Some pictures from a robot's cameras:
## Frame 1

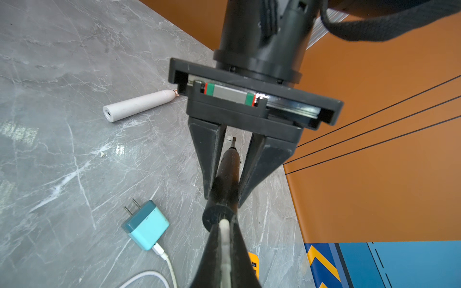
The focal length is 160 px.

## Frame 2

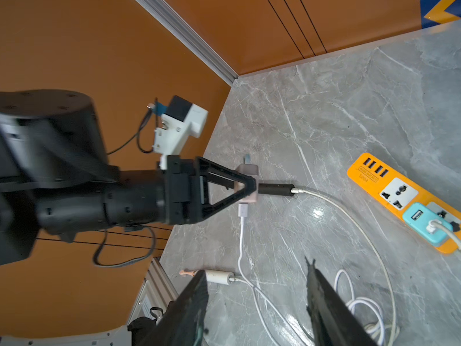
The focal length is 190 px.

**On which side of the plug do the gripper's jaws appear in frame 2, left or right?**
left

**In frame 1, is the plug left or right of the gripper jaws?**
left

